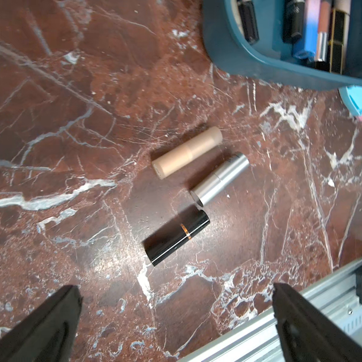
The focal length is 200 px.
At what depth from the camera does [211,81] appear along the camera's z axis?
23.8 centimetres

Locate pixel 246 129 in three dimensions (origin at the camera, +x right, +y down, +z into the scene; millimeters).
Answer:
(85, -63, 264)

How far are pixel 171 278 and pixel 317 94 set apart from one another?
317 mm

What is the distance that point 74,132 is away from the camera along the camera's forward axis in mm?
190

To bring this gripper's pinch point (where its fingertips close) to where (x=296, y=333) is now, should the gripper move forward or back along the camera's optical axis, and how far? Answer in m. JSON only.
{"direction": "back", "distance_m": 0.017}

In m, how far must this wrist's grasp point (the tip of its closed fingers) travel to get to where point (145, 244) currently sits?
0.140

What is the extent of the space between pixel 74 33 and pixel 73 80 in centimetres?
3.8

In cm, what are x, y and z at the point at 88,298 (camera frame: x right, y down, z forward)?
(-9.8, 11.7, 21.1)

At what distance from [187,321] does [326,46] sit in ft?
1.233

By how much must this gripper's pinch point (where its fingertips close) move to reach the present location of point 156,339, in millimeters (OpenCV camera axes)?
(-28, 130, 150)

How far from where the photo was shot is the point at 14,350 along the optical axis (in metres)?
0.059

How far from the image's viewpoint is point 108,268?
0.216m

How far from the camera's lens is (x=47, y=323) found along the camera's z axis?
72mm

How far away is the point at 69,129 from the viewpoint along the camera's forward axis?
0.620ft

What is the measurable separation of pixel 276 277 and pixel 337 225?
143 millimetres

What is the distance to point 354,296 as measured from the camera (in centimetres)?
38.8

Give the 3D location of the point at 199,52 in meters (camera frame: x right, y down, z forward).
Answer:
(0.021, -0.136, 0.229)

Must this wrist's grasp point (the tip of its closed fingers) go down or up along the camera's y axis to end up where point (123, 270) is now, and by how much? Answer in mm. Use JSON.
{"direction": "down", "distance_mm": 42}

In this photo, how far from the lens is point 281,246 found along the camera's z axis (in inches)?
12.09

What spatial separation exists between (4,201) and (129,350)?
20.2 cm

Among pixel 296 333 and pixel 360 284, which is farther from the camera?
pixel 360 284

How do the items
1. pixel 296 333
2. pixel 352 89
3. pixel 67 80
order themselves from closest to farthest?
pixel 296 333 < pixel 67 80 < pixel 352 89

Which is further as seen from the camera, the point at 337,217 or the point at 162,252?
the point at 337,217

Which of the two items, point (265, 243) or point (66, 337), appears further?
point (265, 243)

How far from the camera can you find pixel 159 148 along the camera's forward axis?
0.224 meters

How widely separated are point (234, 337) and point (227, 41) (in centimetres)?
34.6

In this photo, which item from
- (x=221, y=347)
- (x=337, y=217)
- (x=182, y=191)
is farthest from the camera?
(x=337, y=217)
